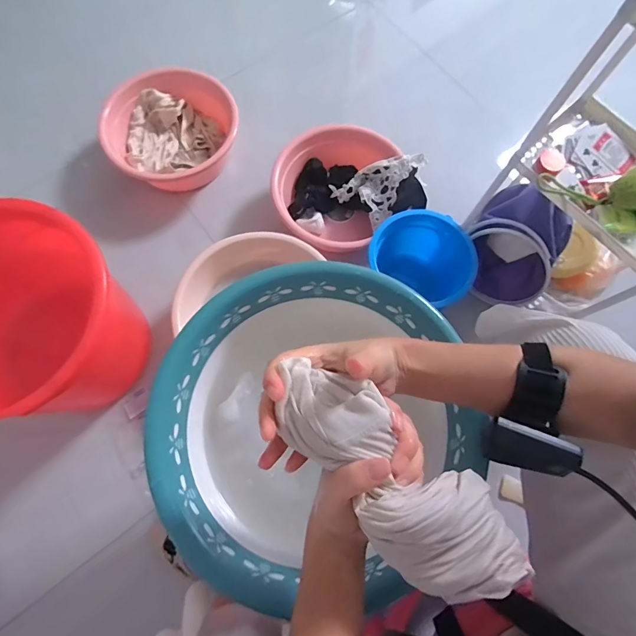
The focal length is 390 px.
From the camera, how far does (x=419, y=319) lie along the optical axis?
477 mm

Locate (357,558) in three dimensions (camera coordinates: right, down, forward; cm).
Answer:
(3.1, 18.9, 30.8)

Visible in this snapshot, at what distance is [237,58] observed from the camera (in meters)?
1.64

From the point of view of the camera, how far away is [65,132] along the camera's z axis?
4.754ft

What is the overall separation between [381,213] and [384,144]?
6.63 inches

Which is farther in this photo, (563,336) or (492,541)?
(563,336)

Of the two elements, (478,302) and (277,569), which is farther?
(478,302)

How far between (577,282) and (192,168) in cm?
88.2

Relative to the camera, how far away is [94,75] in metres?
1.45

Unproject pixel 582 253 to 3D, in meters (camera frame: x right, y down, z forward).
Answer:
(0.541, -0.131, 0.800)

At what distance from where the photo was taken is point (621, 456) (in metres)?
0.36

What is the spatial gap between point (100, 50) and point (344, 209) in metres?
1.25

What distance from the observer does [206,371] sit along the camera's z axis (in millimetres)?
511

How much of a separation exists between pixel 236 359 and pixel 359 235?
0.51 metres

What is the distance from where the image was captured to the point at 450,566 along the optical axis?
0.27 metres

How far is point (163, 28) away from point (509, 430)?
1860 millimetres

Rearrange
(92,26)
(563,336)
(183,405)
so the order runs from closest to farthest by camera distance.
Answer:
(563,336) < (183,405) < (92,26)

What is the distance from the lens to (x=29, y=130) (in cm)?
137.0

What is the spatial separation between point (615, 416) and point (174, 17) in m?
1.89

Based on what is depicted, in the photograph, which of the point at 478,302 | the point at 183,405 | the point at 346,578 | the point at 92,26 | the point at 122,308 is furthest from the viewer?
the point at 92,26

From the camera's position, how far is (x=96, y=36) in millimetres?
1407

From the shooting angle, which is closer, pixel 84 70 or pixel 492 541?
pixel 492 541

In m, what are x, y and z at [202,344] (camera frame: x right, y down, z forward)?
(-0.140, 0.032, 0.472)
